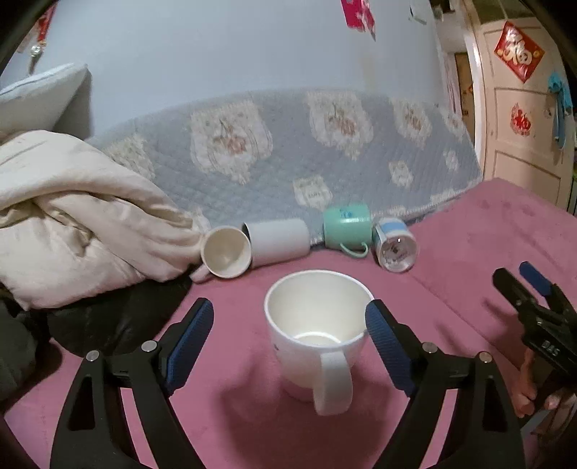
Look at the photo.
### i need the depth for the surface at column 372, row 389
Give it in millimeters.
170 mm

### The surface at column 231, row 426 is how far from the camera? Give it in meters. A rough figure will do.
0.14 m

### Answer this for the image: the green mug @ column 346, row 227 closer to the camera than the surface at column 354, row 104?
yes

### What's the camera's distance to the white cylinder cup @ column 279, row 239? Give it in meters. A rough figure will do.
0.37 m

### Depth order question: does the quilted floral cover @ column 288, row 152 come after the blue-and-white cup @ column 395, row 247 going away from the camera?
yes

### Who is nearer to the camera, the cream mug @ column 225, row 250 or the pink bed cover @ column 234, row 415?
the pink bed cover

